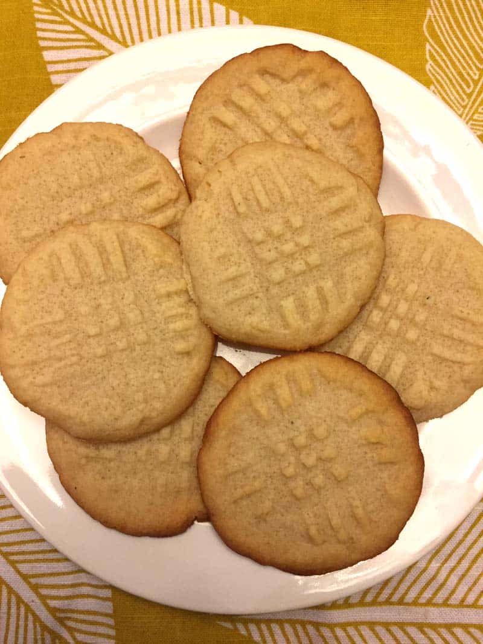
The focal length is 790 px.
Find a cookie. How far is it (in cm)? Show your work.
Position in the image: (310, 465)
Edges: (207, 507), (412, 420)
Apparent size = √((412 - 207)² + (507 - 420)²) = 223 px
True size ≈ 7.3 cm
Depth = focal length × true size / apparent size = 790 × 7.3 / 223 = 25.9 cm
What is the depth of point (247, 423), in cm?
26.1
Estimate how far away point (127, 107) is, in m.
0.30
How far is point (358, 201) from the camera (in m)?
0.27
